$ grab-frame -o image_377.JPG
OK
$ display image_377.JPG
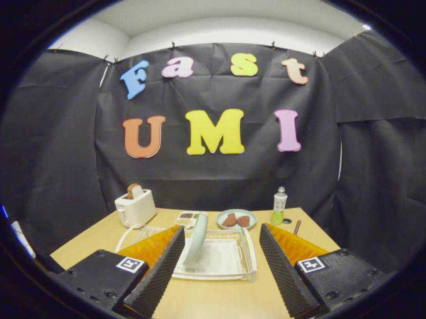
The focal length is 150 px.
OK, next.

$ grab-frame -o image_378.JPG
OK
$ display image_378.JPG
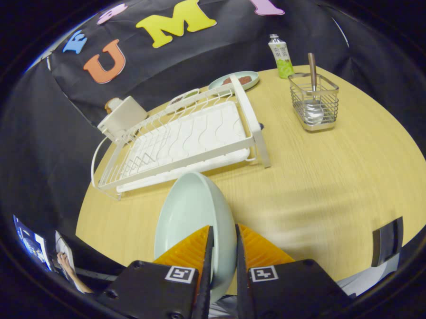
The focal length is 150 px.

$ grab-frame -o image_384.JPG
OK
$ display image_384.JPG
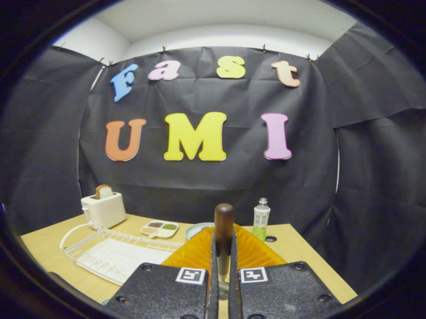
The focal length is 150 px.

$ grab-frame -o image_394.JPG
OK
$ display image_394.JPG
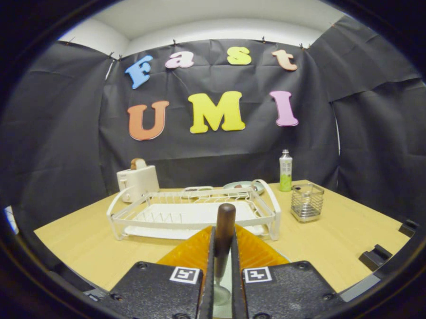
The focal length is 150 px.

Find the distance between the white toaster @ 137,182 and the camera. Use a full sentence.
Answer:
Along the camera's viewing axis, the white toaster @ 137,182 is 594 millimetres out.
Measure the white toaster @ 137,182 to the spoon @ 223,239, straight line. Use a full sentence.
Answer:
The real-world distance between the white toaster @ 137,182 and the spoon @ 223,239 is approximately 591 millimetres.
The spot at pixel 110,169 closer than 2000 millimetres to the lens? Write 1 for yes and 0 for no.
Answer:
1
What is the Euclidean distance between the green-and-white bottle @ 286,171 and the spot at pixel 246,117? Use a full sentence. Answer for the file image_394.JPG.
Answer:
The 3D distance between the green-and-white bottle @ 286,171 and the spot at pixel 246,117 comes to 475 millimetres.
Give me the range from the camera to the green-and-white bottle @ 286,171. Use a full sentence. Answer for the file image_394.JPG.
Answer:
The green-and-white bottle @ 286,171 is at a depth of 631 millimetres.
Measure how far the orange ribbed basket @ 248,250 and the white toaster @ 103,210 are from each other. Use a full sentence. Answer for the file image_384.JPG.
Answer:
As the crow flies, the orange ribbed basket @ 248,250 to the white toaster @ 103,210 is 671 millimetres.
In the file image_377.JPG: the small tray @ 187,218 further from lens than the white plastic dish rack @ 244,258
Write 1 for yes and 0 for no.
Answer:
1
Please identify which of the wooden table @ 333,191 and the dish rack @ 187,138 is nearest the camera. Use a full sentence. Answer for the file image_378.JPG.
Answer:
For the wooden table @ 333,191 versus the dish rack @ 187,138, closer to the camera is the wooden table.
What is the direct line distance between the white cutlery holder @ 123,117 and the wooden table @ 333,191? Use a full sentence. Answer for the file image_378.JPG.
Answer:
The distance separating the white cutlery holder @ 123,117 and the wooden table @ 333,191 is roughly 711 millimetres.
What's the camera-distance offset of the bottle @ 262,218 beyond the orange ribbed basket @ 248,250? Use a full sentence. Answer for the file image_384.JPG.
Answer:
The bottle @ 262,218 sits deeper in the scene than the orange ribbed basket @ 248,250, by 418 millimetres.
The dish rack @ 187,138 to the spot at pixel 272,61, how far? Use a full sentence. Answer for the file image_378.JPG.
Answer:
The estimated distance from the spot at pixel 272,61 to the dish rack @ 187,138 is 654 millimetres.
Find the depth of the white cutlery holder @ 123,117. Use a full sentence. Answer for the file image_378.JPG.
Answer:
From where the picture was taken, the white cutlery holder @ 123,117 is about 535 millimetres away.
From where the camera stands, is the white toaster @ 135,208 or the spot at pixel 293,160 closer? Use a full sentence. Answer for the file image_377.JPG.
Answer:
Of the white toaster @ 135,208 and the spot at pixel 293,160, the lower depth value goes to the white toaster @ 135,208.
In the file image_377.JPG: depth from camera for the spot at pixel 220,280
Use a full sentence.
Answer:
The spot at pixel 220,280 has a depth from the camera of 297 millimetres.
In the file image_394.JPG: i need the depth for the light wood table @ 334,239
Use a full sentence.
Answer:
The camera's distance to the light wood table @ 334,239 comes out to 209 millimetres.
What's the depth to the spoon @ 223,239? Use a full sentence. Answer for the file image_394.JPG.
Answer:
Relative to the camera, the spoon @ 223,239 sits at a depth of 106 millimetres.
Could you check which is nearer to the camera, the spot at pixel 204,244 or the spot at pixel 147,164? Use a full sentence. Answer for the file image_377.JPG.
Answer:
The spot at pixel 204,244 and the spot at pixel 147,164 differ in depth, and the closer of them is the spot at pixel 204,244.
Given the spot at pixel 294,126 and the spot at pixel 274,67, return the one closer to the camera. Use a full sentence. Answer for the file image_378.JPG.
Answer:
Between the spot at pixel 294,126 and the spot at pixel 274,67, the one closer to the camera is the spot at pixel 294,126.
